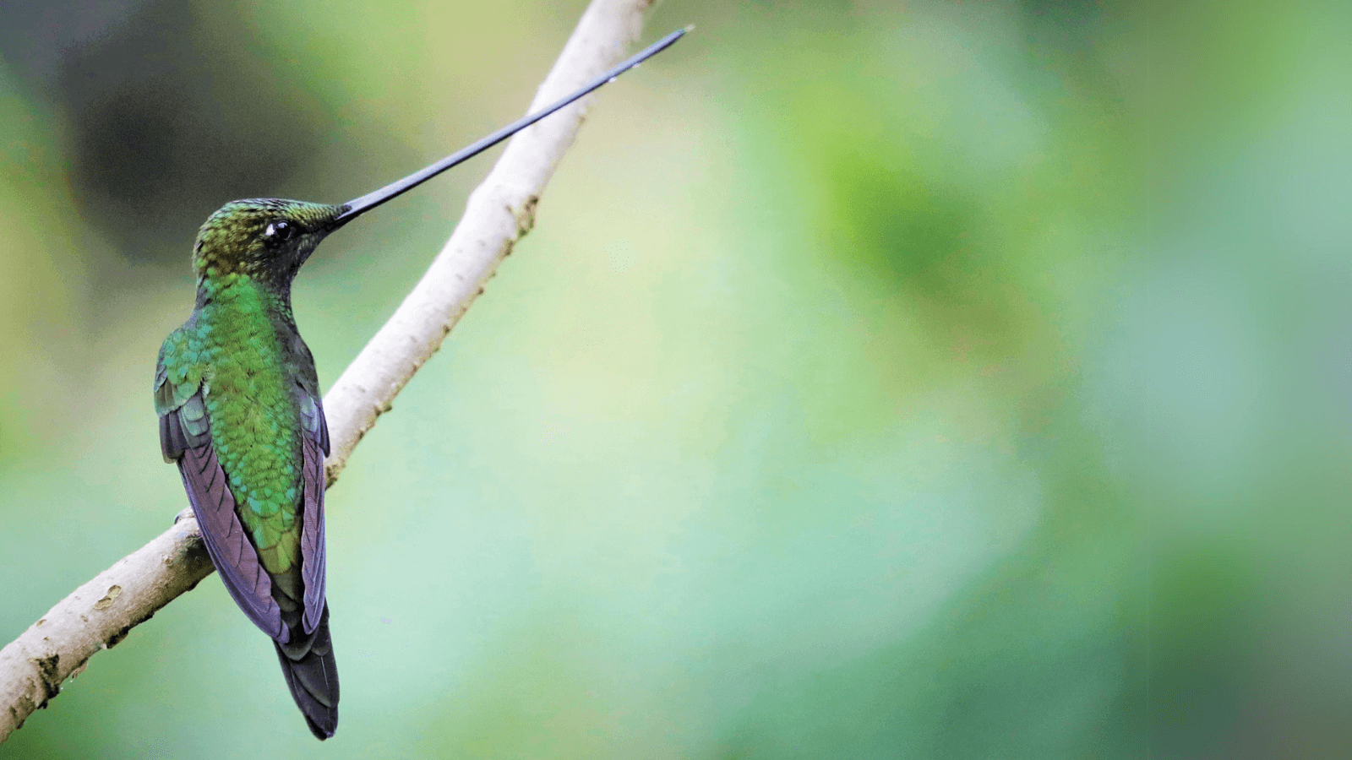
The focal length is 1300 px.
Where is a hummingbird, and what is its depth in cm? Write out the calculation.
Pixel: (274, 411)
Opposite edges: (311, 206), (311, 730)
Apparent size = 730 - 206 = 524 px
Real size ≈ 13.0 cm
Depth = focal length · real size / apparent size = 1300 · 13.0 / 524 = 32.3 cm
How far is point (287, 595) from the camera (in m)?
0.289
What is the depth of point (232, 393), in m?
0.324
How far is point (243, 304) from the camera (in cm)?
33.7
